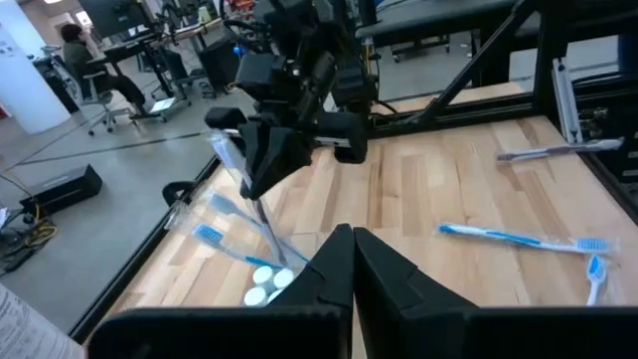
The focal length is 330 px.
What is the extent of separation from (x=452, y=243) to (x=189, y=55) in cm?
504.5

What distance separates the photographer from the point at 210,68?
420.9cm

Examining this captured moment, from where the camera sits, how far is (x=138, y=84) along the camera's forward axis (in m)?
4.53

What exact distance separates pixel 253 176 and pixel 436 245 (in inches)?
10.51

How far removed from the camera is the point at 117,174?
10.401 ft

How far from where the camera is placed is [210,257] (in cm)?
54.2

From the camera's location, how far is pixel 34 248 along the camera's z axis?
2453 millimetres

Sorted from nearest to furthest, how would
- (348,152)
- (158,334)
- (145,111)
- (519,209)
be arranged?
1. (158,334)
2. (348,152)
3. (519,209)
4. (145,111)

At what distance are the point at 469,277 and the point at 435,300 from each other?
0.38 m

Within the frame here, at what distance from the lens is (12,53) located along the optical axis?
4.32 metres

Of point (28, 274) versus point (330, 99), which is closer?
point (330, 99)

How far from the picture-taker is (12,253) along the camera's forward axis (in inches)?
96.66

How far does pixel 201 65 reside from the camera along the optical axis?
4628mm

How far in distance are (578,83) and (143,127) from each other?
4516 mm

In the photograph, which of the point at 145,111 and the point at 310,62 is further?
the point at 145,111

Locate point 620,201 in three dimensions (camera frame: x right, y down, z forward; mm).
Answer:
(390, 29, 414)

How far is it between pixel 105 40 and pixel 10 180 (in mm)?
1856

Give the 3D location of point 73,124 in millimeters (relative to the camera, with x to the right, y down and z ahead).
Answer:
(-3791, -856, 5032)

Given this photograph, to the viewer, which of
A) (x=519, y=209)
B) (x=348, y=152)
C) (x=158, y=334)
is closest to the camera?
(x=158, y=334)

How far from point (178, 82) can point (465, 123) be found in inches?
176.48

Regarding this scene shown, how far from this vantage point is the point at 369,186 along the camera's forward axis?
1.928 ft

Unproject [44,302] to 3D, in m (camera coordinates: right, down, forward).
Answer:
(-1.621, 0.726, 1.913)

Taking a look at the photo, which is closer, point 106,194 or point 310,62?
point 310,62
